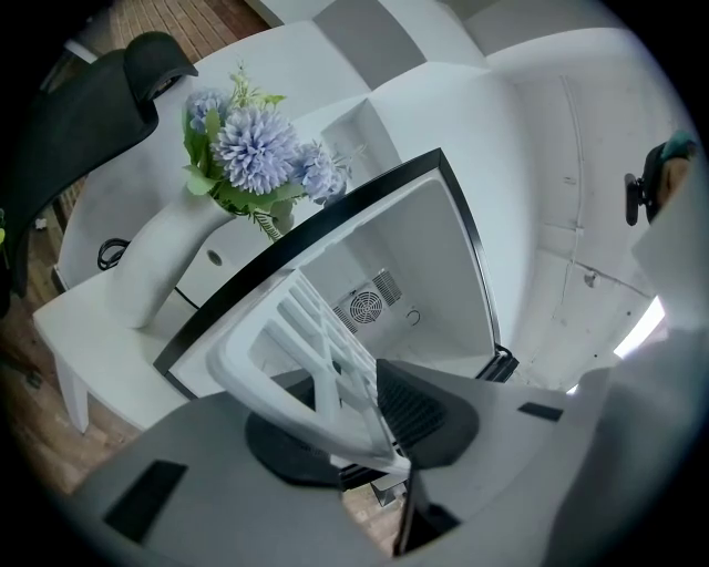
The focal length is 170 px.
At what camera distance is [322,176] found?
0.115 meters

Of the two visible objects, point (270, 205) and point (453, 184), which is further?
point (453, 184)

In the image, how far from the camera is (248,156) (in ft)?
0.250

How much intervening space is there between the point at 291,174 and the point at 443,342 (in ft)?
1.470

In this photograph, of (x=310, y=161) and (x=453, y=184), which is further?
(x=453, y=184)

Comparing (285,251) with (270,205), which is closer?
(270,205)

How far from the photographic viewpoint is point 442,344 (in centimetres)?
37.5

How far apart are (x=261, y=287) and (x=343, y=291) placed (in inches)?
9.74

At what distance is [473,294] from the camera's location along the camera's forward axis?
0.238m

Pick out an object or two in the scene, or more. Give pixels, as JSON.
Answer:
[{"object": "shelf", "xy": [321, 364]}]

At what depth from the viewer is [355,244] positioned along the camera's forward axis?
1.197ft

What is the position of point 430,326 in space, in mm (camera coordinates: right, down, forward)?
(213, 128, 444)

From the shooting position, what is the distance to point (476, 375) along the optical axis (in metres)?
0.272

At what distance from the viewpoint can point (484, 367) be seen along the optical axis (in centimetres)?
27.5

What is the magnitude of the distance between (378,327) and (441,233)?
285 mm

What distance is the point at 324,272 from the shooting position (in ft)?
1.188

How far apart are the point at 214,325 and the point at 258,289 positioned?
6.5 cm

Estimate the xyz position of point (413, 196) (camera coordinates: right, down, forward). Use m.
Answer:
(0.083, -0.120, 0.215)
